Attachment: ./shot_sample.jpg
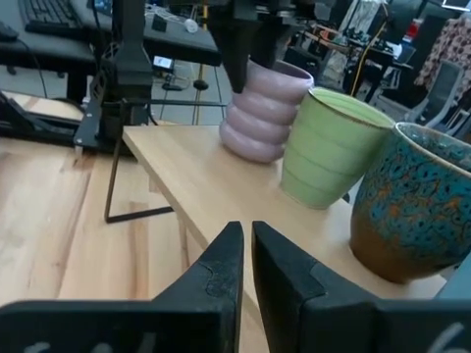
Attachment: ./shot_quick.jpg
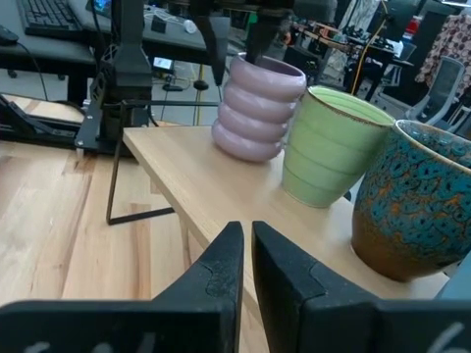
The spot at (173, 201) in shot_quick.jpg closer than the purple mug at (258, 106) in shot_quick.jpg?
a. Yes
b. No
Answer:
a
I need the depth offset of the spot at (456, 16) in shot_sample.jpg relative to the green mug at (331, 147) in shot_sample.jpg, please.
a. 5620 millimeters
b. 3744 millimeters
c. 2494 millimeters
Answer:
b
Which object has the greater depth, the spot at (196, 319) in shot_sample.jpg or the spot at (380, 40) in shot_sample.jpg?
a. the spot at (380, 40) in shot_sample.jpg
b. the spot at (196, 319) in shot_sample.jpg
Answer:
a
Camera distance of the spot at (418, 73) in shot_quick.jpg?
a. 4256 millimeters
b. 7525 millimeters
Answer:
a
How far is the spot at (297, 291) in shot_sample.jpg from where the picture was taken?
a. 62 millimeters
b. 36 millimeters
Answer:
a
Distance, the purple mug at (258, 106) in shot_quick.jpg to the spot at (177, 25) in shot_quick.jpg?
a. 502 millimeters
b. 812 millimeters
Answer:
b
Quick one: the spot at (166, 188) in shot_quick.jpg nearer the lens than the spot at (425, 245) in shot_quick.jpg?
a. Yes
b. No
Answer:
b
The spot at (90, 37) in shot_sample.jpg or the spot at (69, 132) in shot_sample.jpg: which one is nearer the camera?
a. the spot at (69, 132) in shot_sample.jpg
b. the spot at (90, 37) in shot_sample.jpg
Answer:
a
